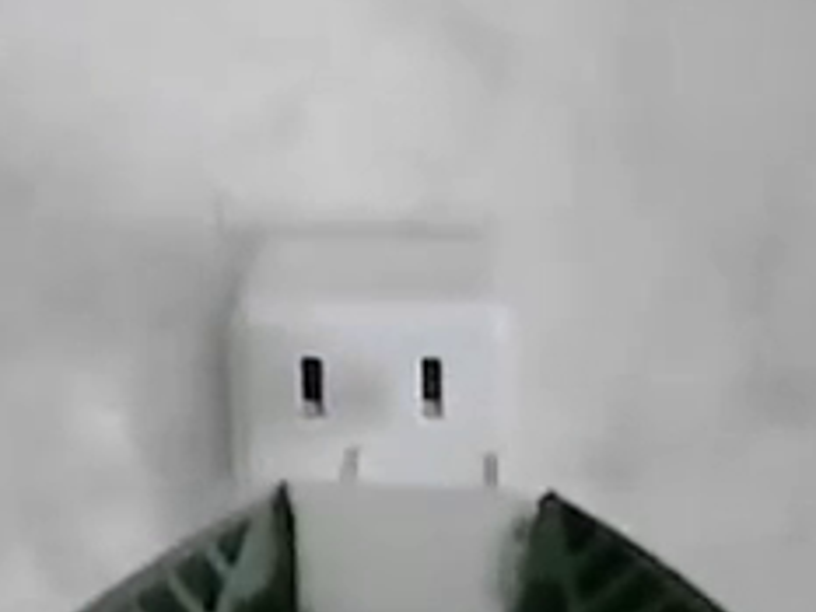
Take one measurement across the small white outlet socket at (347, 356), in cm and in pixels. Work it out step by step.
Real size ≈ 3.2 cm
Opposite edges: (218, 356), (506, 356)
Apparent size = 506 - 218 = 288 px
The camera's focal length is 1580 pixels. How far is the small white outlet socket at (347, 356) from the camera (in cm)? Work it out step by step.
Depth = focal length * real size / apparent size = 1580 * 3.2 / 288 = 17.6 cm
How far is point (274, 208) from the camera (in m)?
0.172
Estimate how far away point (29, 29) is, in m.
0.163
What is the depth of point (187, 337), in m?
0.178
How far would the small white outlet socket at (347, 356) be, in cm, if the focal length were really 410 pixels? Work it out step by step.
Depth = focal length * real size / apparent size = 410 * 3.2 / 288 = 4.6 cm
